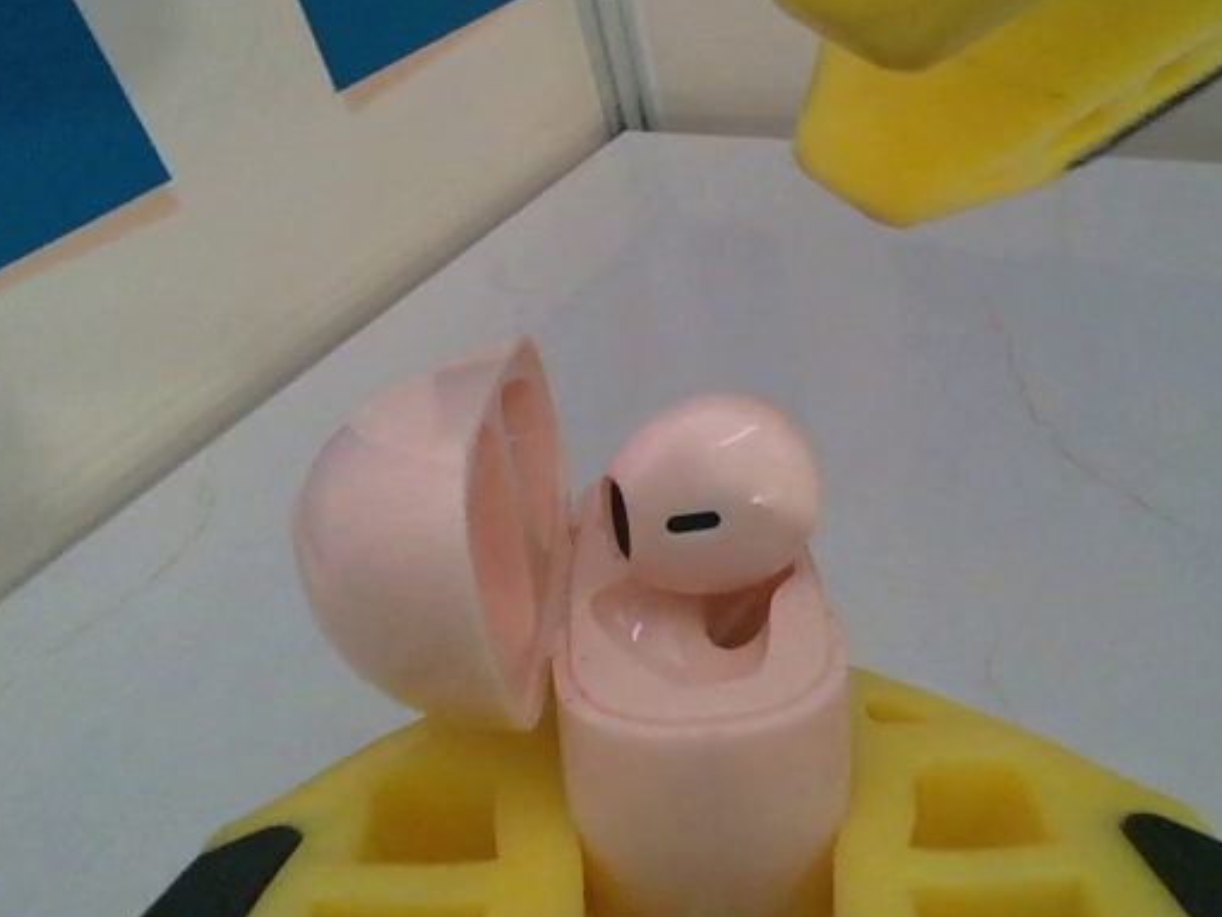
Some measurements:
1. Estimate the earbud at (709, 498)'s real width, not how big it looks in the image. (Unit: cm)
about 1.6 cm
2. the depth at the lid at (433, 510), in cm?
about 5.8 cm
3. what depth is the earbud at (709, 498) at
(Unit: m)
about 0.067 m
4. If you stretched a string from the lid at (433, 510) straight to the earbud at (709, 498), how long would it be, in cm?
about 1.9 cm
